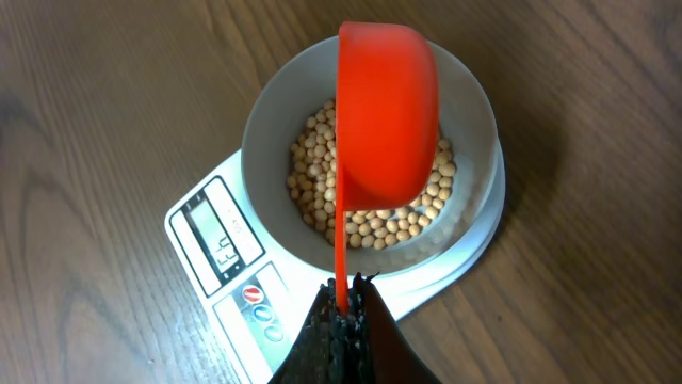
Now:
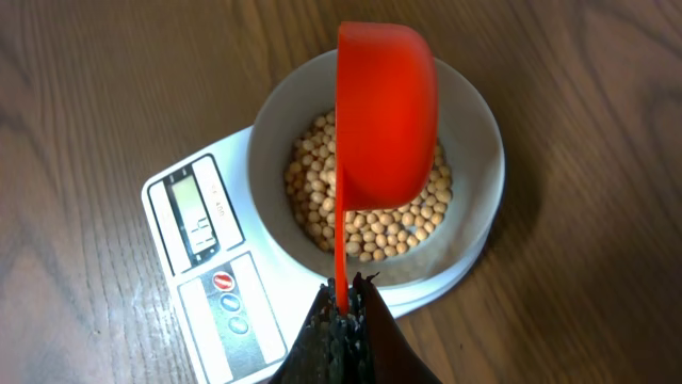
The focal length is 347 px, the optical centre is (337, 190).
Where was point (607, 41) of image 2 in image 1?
out of view
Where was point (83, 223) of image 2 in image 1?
[120, 262]
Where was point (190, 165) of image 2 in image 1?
[202, 190]
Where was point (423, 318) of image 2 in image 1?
[455, 295]
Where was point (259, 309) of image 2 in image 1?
[290, 315]
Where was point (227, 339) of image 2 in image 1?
[266, 349]
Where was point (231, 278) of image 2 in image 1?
[259, 290]
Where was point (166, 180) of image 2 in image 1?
[184, 208]
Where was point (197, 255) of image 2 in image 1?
[224, 273]
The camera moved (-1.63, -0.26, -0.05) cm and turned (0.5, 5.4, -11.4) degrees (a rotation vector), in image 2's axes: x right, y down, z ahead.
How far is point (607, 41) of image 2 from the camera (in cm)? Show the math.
In image 1: out of view, so can't triangulate
Estimated depth ≈ 25.3 cm
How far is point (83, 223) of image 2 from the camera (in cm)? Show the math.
In image 1: (120, 262)
Lens distortion: small
Without the rotation = (120, 262) rotated by (-0.5, -5.4, 11.4) degrees = (60, 219)
Shift in x = 60 - 83 = -23 px
Pixels from centre = 60 - 337 = -277 px
Depth = (focal length * move right - pixels from centre * move ahead) / shift = (347 * (-1.63) - (-277) * (-0.05)) / (-23) = (-565.61 - 13.85) / (-23) = -579.46 / (-23) = 25.2 cm
